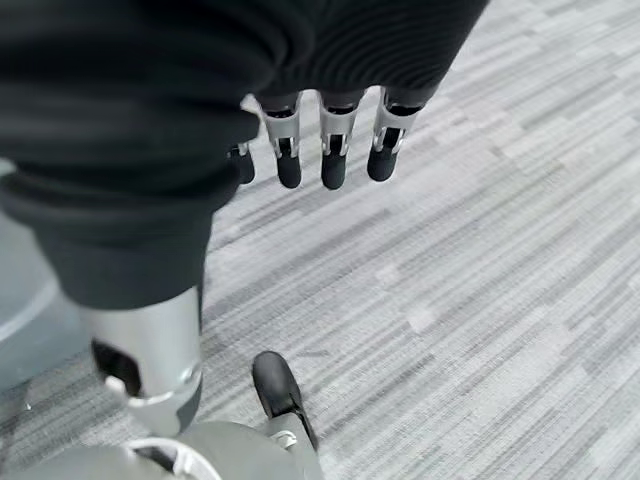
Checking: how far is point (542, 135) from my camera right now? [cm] I'd say 77.5 cm.
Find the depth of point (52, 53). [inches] It's roughly 1.5 in from the lens.
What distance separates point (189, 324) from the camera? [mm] Around 78 mm.
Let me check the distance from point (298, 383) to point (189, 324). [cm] 52.4 cm or so.
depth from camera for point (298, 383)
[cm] Around 55.7 cm.
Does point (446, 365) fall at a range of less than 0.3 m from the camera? no
